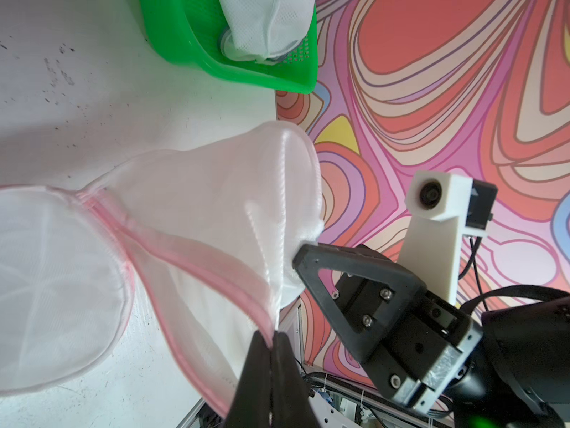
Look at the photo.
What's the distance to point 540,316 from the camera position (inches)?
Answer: 7.2 inches
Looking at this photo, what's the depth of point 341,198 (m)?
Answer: 0.616 metres
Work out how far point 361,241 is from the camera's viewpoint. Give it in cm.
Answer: 61.8 centimetres
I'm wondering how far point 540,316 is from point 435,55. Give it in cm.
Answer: 46.6 centimetres
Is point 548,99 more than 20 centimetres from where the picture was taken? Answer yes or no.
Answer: yes
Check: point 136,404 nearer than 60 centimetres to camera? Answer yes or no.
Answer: yes
